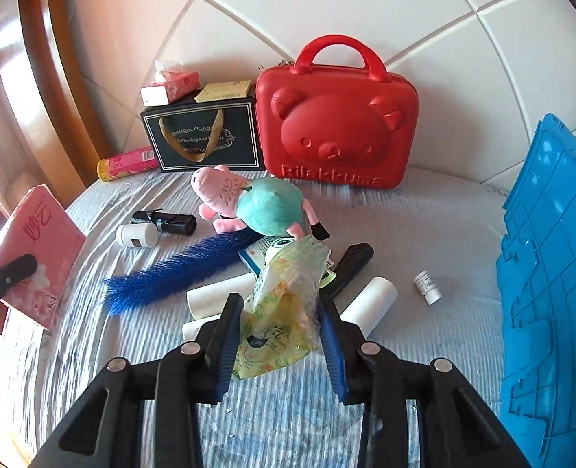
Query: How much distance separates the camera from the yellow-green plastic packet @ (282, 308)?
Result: Approximately 0.118 metres.
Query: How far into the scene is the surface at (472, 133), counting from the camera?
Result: Approximately 0.463 metres.
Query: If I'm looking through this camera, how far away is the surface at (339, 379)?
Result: Approximately 0.069 metres.
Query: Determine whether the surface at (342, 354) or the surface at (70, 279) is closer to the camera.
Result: The surface at (342, 354).
